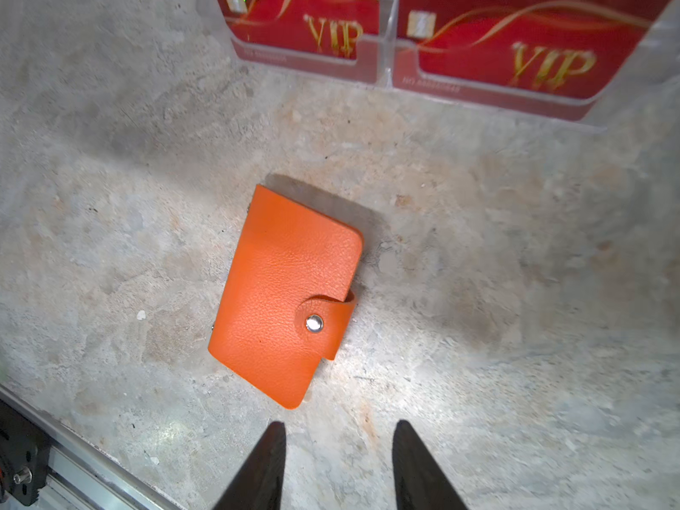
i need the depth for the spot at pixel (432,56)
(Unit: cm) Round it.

The estimated depth of the spot at pixel (432,56) from the camera is 13 cm.

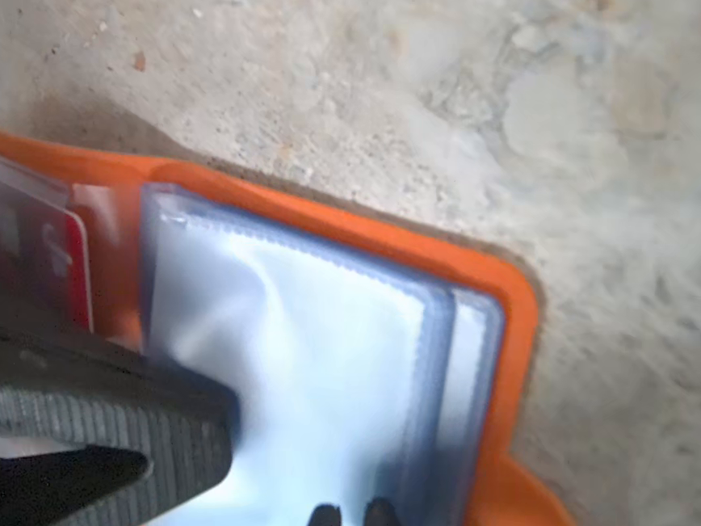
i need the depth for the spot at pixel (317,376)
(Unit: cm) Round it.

The estimated depth of the spot at pixel (317,376) from the camera is 10 cm.

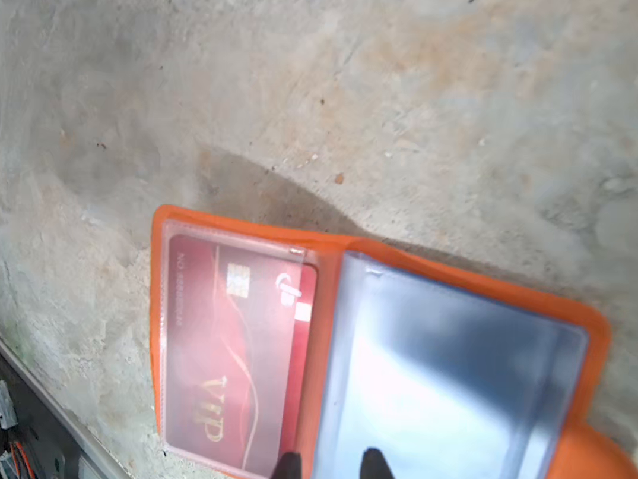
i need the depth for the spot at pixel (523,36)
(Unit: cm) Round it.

The estimated depth of the spot at pixel (523,36) from the camera is 10 cm.

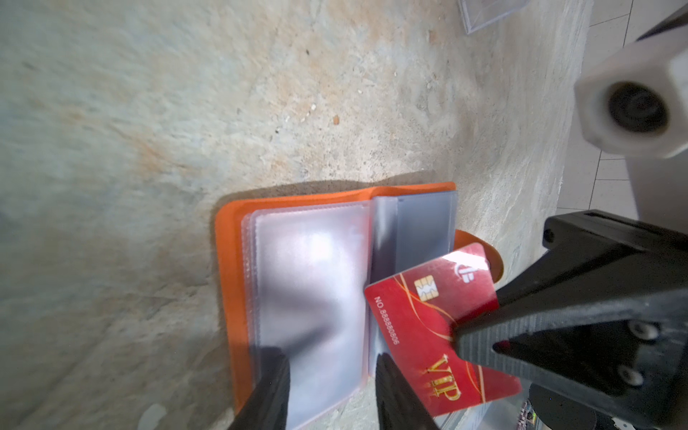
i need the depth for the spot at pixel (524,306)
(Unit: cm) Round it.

The estimated depth of the spot at pixel (524,306) from the camera is 10 cm.

